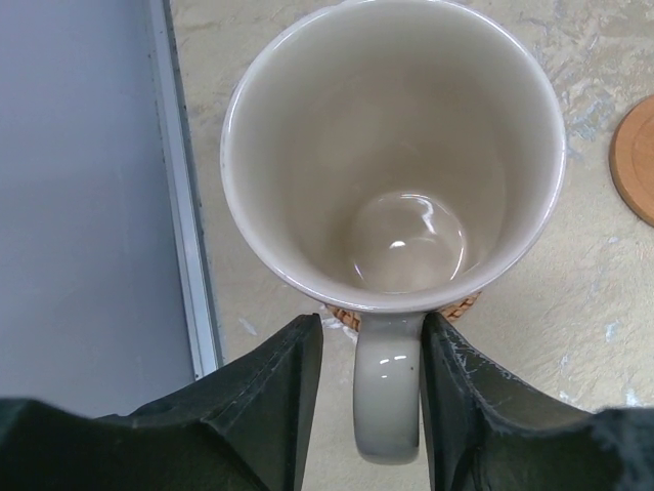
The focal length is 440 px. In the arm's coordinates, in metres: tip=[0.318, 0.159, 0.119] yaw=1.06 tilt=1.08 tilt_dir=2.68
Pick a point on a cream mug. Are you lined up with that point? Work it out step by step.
Cream mug: pixel (394, 132)
Spot straight below the gripper: (370, 324)
Gap right in the image ≈ 0.007 m
Gap up in the image ≈ 0.073 m
Image right, in the arm's axes = (cos(yaw), sin(yaw)) = (cos(1.06), sin(1.06)) = (0.489, 0.872)
Image up, in the arm's axes = (-sin(yaw), cos(yaw)) = (-0.872, 0.489)
Move = gap right * image right + gap up * image up = 0.007 * (0.489, 0.872) + 0.073 * (-0.872, 0.489) = (-0.060, 0.042) m
New position = tip + move = (0.318, 0.159) + (-0.060, 0.042) = (0.258, 0.201) m
Distance to move = sqrt((-0.060)^2 + 0.042^2) = 0.073 m
Lined up (within 0.02 m)? 0.073 >= 0.02, so no
